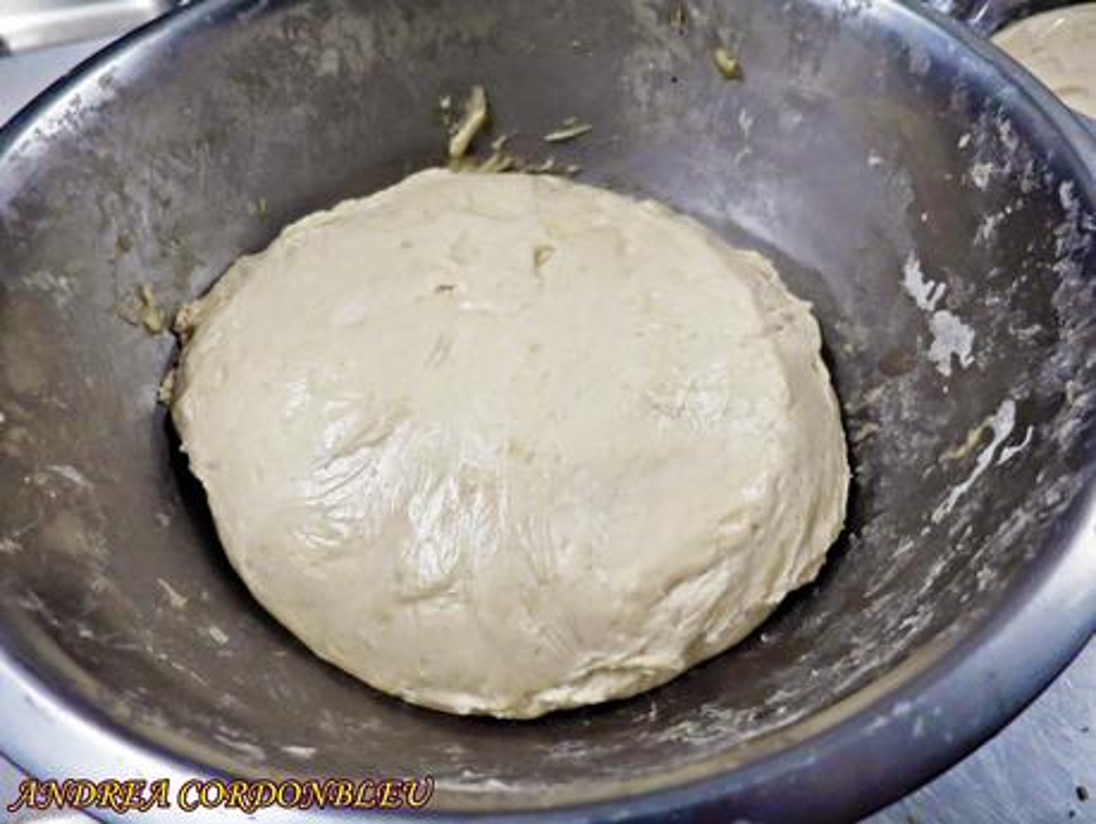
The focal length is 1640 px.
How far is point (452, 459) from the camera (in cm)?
48.0
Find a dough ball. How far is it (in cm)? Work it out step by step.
Location: (512, 438)
Edge pixels: (177, 400), (846, 481)
Apparent size = sqrt((846 - 177)**2 + (481 - 400)**2) = 674 px
Real size ~ 20.0 cm
Depth = focal length * real size / apparent size = 1640 * 20.0 / 674 = 48.7 cm
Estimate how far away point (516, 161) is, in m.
0.587
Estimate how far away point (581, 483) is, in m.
0.478
